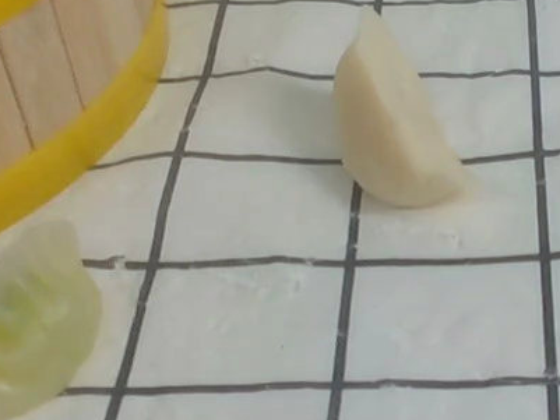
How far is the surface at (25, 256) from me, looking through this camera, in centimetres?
About 32.0 cm.
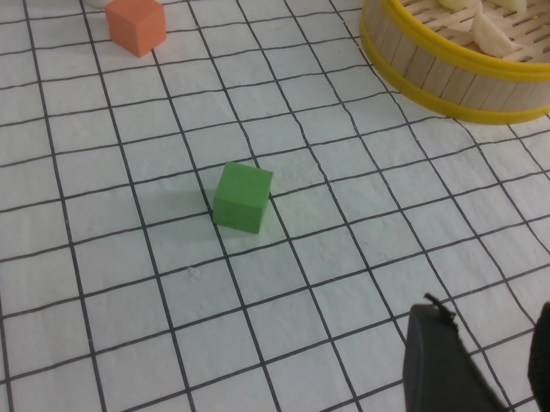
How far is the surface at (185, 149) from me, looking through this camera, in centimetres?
About 42.6 cm.
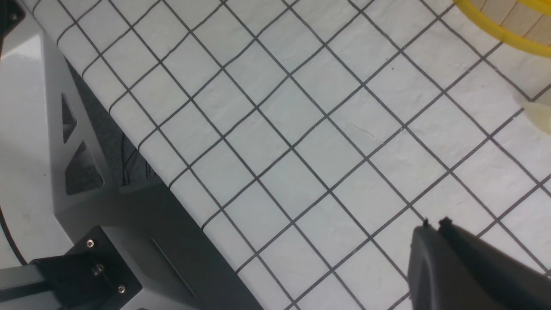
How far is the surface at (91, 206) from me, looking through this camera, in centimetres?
About 52.0 cm.
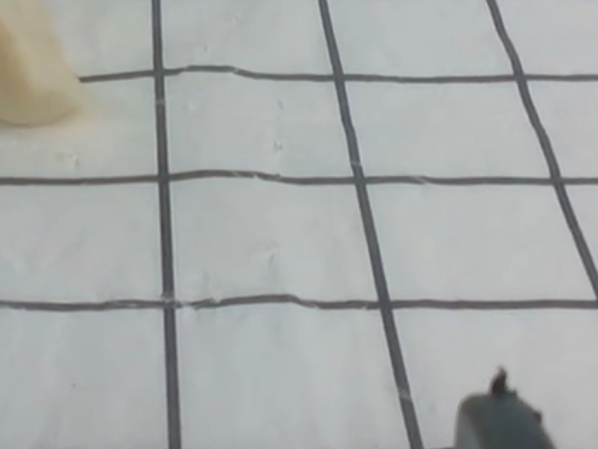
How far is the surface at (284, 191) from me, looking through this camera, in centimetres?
About 30.7 cm.
